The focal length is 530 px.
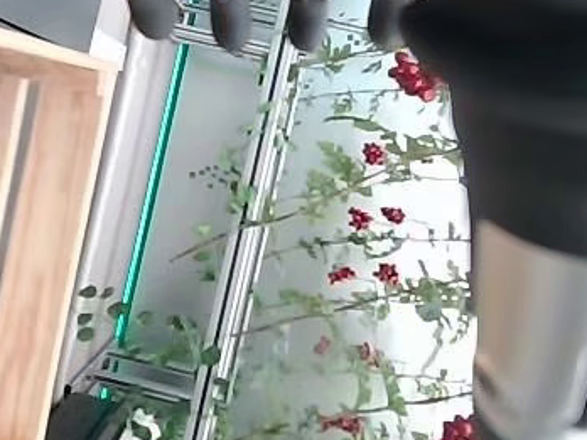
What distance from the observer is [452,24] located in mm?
61

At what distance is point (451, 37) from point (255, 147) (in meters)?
0.78

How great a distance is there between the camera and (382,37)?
0.469 ft

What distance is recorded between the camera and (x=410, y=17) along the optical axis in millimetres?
66

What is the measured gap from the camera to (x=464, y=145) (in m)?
0.07

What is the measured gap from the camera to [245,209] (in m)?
0.82

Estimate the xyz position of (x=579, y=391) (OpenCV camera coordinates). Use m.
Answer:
(0.039, 0.024, 0.075)

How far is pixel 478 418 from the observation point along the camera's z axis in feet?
0.30

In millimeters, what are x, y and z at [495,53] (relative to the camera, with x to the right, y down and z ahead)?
(22, -18, 58)

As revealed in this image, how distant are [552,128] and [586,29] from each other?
11mm

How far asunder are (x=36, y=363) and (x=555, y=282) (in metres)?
0.38

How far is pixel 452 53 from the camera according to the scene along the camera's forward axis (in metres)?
0.06

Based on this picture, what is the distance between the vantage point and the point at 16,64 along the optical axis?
344 millimetres

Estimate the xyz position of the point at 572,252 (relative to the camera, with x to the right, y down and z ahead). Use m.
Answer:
(0.033, 0.004, 0.064)

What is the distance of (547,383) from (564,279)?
0.02 metres

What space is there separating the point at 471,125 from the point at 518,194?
1.0 centimetres

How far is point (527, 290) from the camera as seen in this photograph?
70 mm

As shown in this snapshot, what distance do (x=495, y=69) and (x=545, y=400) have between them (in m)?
0.05
